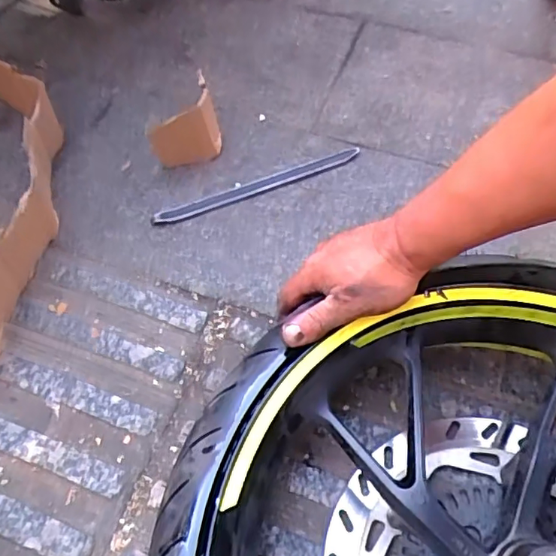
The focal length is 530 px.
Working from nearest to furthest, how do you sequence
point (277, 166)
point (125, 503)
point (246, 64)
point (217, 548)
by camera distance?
1. point (217, 548)
2. point (125, 503)
3. point (277, 166)
4. point (246, 64)

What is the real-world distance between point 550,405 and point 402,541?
0.562 ft

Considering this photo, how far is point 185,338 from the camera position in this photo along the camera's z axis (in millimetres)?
579

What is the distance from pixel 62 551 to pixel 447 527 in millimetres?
326

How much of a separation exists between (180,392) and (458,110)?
57.6cm

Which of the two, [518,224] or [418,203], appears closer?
[518,224]

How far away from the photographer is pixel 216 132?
0.724m

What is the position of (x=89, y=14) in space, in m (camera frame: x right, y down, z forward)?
(-0.330, -0.460, 0.931)

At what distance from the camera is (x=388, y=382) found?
55.1 centimetres

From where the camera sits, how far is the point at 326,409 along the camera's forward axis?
0.448 meters

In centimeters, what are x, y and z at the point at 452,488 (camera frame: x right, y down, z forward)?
(16.1, 19.4, 49.1)

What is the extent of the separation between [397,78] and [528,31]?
0.997ft

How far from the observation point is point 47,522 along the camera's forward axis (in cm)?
47.8

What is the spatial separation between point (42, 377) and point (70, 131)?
0.385 meters

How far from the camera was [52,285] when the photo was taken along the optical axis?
0.616 metres

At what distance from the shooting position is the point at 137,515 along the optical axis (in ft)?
1.580

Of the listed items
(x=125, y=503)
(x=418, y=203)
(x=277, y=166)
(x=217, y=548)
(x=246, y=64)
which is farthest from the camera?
(x=246, y=64)

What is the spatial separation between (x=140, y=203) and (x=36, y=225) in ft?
0.417

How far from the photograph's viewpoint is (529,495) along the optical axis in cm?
40.5

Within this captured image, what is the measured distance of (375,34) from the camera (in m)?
0.914

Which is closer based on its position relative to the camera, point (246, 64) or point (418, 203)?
point (418, 203)

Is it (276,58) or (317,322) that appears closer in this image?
(317,322)

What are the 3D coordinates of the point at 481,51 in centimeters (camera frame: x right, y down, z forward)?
(34.0, -37.7, 88.8)
